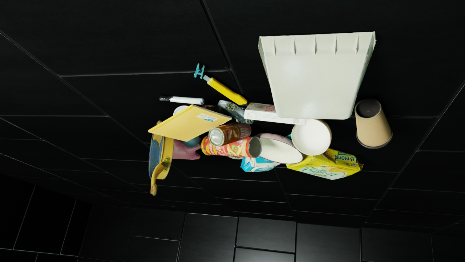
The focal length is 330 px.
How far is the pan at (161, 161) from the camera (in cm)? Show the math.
Opposite edges: (161, 135), (154, 195)
Physical size parallel to the image plane ≈ 18.7 cm
Size in the image = √((161 - 154)² + (195 - 135)²) = 60 px
Distance from the camera = focal length · physical size / size in the image = 330 · 18.7 / 60 = 102.8 cm
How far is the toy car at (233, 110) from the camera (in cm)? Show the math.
Opposite edges: (222, 100), (251, 124)
Physical size parallel to the image plane ≈ 10.6 cm
Size in the image = √((251 - 222)² + (124 - 100)²) = 38 px
Distance from the camera = focal length · physical size / size in the image = 330 · 10.6 / 38 = 92.1 cm
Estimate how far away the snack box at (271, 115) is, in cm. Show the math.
Opposite edges: (244, 112), (306, 119)
Physical size parallel to the image plane ≈ 16.3 cm
Size in the image = √((306 - 244)² + (119 - 112)²) = 62 px
Distance from the camera = focal length · physical size / size in the image = 330 · 16.3 / 62 = 86.8 cm
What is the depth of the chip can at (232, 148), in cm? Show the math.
Opposite edges: (200, 146), (261, 146)
Physical size parallel to the image plane ≈ 20.2 cm
Size in the image = 261 - 200 = 61 px
Distance from the camera = focal length · physical size / size in the image = 330 · 20.2 / 61 = 109.3 cm
